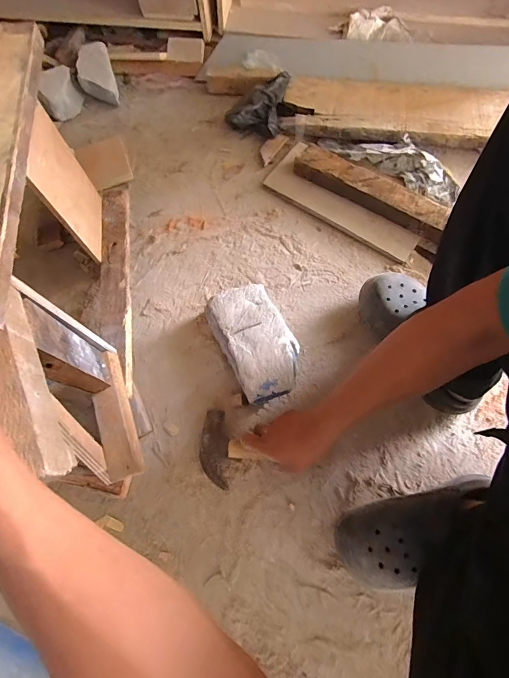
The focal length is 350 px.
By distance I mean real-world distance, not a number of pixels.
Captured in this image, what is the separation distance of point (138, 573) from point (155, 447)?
403 mm

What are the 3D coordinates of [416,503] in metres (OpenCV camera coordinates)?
(0.229, 0.233, 0.490)

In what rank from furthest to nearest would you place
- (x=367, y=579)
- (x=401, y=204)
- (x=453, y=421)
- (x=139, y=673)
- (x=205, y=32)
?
(x=205, y=32)
(x=401, y=204)
(x=453, y=421)
(x=367, y=579)
(x=139, y=673)

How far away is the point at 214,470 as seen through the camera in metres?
0.55

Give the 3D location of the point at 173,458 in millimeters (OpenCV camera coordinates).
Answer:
(-138, 202, 587)

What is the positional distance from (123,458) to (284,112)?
2.722 feet

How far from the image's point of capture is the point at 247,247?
2.399 ft

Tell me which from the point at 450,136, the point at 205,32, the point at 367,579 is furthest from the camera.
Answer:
the point at 205,32

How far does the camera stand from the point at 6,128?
1.214 ft

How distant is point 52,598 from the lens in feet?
0.60

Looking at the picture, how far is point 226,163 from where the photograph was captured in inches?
31.87

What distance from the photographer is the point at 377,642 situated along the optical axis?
49.0 cm

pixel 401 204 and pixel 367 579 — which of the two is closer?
pixel 367 579

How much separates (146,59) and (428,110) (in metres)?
0.72

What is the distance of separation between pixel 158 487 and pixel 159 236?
19.35 inches

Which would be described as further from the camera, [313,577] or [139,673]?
[313,577]

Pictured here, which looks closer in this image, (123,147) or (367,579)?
(367,579)

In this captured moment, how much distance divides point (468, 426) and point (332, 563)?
318 mm

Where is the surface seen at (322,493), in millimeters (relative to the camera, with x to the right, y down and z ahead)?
(110, 249, 559)

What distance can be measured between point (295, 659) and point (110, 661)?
44.5 cm

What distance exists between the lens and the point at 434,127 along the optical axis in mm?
776

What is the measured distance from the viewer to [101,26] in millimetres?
924

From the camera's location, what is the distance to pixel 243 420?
0.61 m
